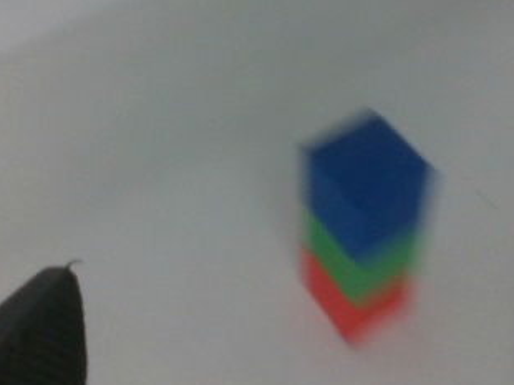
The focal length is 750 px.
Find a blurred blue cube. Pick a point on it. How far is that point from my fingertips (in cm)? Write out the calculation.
Where the fingertips would meet: at (299, 319), depth ~ 11.9 cm
Blurred blue cube: at (367, 180), depth ~ 39.3 cm
Forward = object depth - fingertip depth = 39.3 - 11.9 = 27.4 cm
Right of the fingertips ~ 4.5 cm
Down from the fingertips ~ -0.1 cm
Distance = sqrt(forward**2 + right**2 + down**2) = sqrt(27.4**2 + 4.5**2 + (-0.1)**2) = 27.8 cm
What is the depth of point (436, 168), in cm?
58.7
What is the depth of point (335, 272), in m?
0.454
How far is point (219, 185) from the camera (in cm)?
58.3
